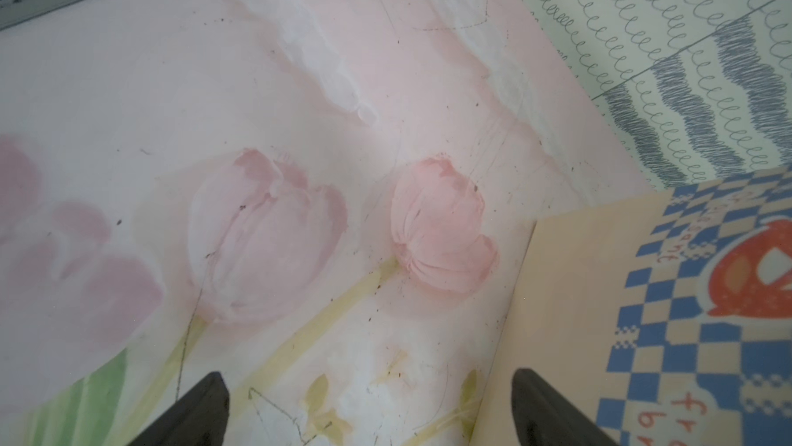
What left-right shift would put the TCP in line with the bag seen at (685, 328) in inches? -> 5.1 inches right
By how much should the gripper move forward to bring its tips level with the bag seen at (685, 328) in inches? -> 1.0 inches
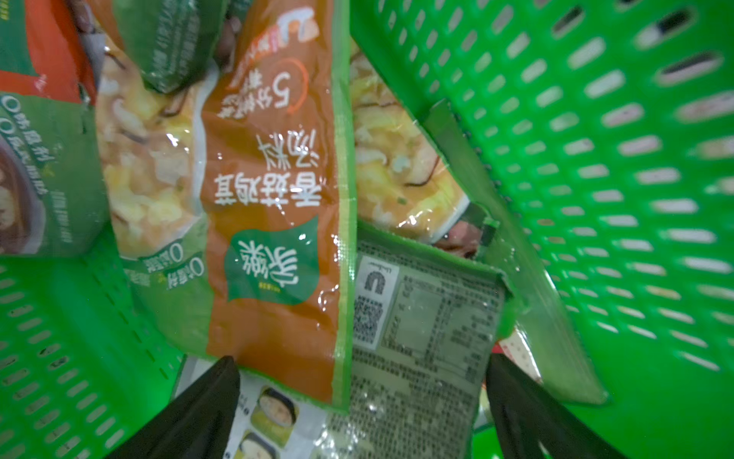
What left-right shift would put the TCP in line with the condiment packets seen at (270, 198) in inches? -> 1.1 inches left
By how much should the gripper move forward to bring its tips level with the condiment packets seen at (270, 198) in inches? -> 0.5 inches
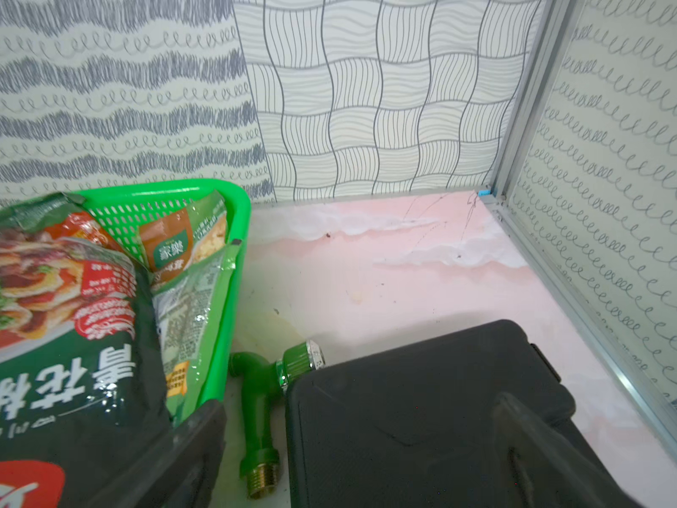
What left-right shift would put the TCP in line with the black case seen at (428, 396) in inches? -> 1.9 inches right
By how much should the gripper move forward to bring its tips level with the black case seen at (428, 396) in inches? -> 2.5 inches
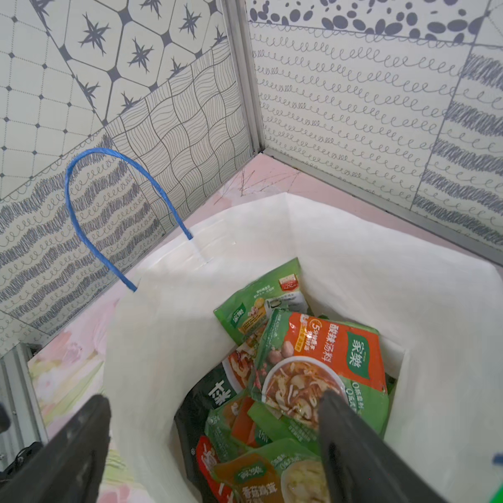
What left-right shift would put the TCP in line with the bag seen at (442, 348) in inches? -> 7.9 inches right
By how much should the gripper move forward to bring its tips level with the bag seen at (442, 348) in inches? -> 4.7 inches
